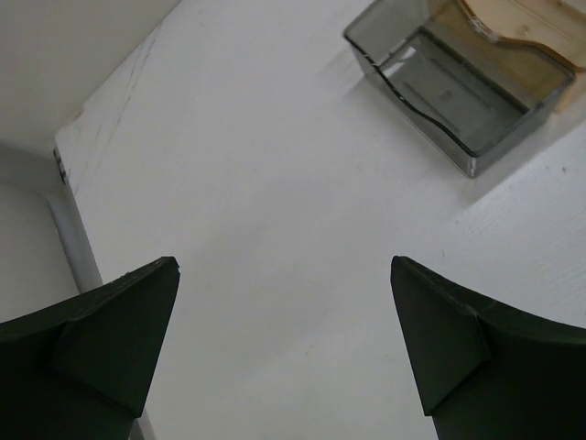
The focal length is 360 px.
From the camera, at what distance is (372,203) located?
0.330 m

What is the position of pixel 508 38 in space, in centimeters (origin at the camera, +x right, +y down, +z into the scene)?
(15.7, -13.7, 26.1)

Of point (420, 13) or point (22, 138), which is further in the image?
point (22, 138)

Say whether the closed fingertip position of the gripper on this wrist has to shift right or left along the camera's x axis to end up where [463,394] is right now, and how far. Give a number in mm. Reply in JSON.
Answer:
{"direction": "right", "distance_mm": 47}

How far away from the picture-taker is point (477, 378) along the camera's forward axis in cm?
8.0

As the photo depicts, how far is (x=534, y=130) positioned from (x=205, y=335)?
0.355 metres

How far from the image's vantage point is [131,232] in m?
0.449

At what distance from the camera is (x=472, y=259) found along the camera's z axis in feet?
0.942

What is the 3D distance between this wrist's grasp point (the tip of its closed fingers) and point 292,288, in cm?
20.1

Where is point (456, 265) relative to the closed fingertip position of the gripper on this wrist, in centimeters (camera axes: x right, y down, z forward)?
(13.7, 1.7, 14.2)

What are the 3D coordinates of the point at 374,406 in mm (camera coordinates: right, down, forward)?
(65, 150, 295)

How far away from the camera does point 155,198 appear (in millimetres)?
444

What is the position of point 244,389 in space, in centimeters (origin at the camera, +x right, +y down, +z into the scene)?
(-4.9, 15.8, 34.5)

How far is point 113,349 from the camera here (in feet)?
0.328

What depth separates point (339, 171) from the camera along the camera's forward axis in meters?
0.350

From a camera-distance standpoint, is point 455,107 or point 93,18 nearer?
point 455,107

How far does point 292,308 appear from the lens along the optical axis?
0.341 meters

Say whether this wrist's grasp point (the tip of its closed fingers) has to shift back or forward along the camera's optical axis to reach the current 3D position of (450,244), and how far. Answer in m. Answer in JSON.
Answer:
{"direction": "forward", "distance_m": 0.147}

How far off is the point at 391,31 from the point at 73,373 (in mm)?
352

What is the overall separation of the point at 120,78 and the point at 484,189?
503 mm

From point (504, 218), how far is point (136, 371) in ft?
0.921

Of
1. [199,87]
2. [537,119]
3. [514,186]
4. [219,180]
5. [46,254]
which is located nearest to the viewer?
[537,119]

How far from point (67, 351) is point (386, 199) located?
0.933ft

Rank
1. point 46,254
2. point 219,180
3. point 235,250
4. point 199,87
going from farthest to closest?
point 46,254 → point 199,87 → point 219,180 → point 235,250

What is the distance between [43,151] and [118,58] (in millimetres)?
205

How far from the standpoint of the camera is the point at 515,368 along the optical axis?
0.215ft

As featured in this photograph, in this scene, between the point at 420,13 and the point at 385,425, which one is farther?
the point at 420,13
